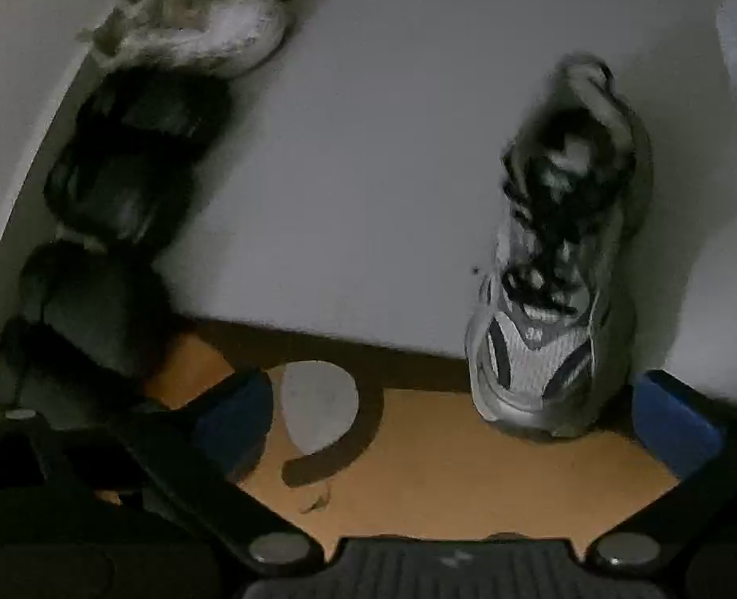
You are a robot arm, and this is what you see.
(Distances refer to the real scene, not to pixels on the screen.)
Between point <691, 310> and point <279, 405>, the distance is 13.1 inches.
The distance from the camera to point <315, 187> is 21.7 inches.
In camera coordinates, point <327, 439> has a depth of 18.1 inches.
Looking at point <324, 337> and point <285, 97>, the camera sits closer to point <324, 337>.
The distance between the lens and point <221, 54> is 24.6 inches.
